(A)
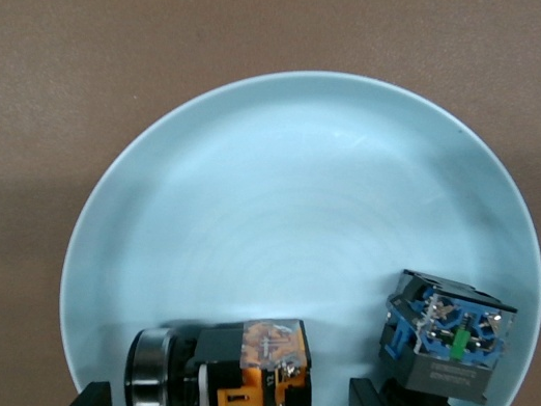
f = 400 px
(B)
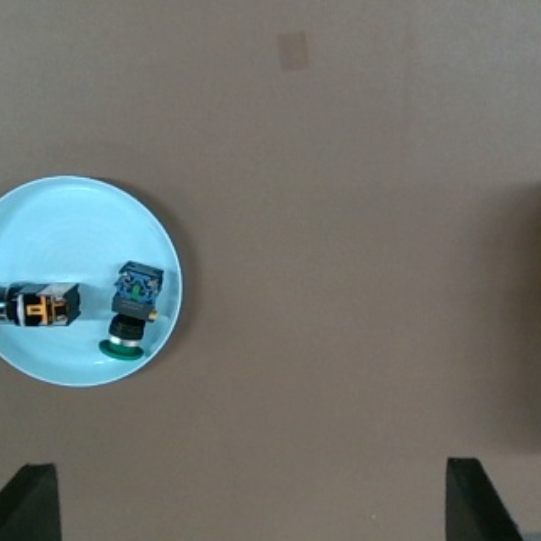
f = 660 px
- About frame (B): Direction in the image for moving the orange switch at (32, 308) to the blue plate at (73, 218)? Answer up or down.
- Up.
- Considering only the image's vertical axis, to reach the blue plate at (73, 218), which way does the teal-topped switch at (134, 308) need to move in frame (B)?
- Up.
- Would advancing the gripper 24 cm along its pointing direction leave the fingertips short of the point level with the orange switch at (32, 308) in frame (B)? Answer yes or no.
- Yes.
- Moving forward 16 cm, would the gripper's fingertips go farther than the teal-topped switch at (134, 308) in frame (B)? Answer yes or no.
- No.
